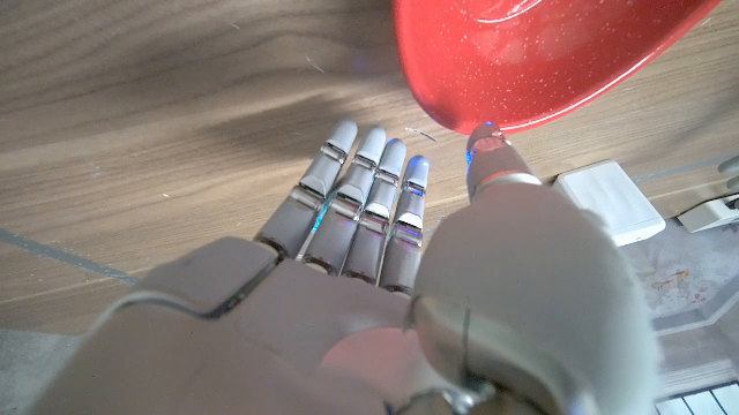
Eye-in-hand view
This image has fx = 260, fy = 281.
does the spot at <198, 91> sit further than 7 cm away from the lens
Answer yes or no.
yes
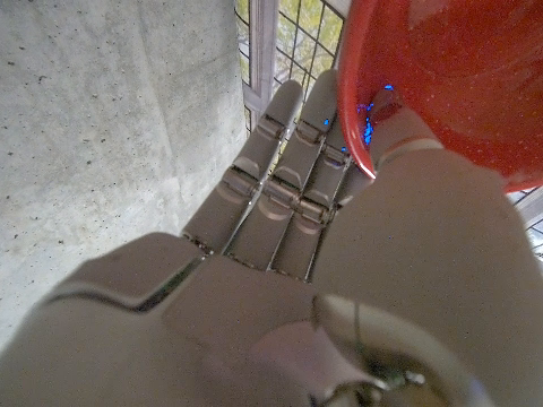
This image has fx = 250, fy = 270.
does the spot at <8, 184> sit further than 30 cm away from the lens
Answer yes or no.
yes
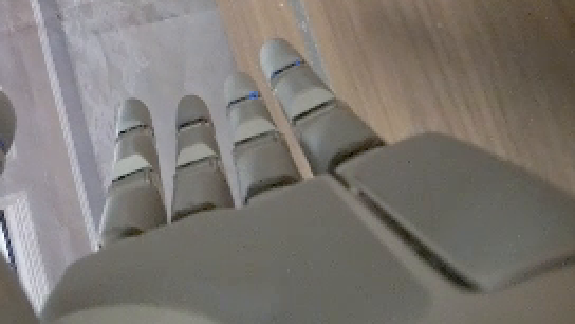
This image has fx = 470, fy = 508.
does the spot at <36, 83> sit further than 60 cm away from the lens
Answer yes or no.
no
